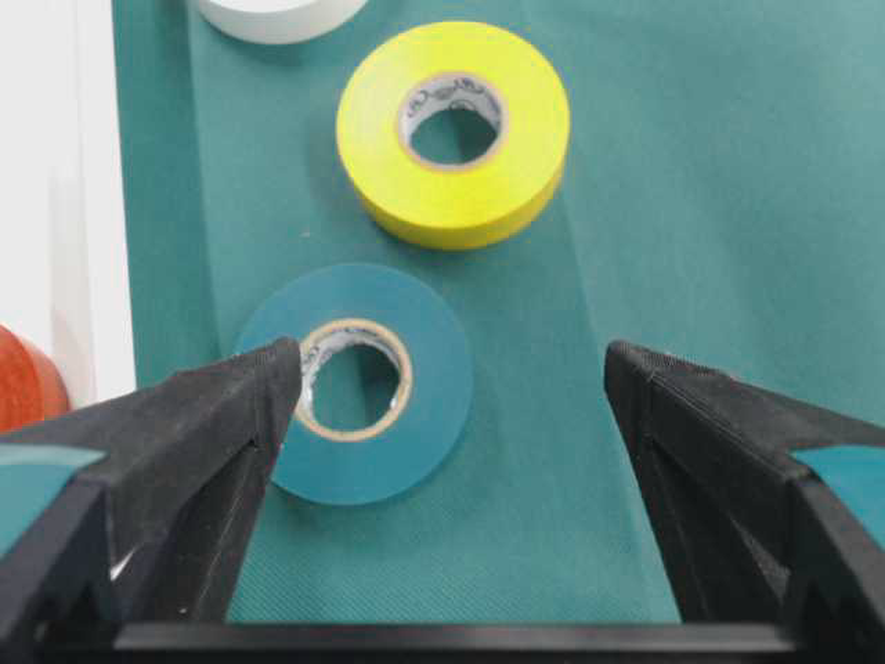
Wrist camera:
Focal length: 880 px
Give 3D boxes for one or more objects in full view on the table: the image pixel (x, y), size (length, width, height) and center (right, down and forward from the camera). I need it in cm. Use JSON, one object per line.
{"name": "yellow tape roll", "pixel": [423, 71], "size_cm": [7.3, 7.1, 2.0], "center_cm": [0.4, -6.3, 28.8]}

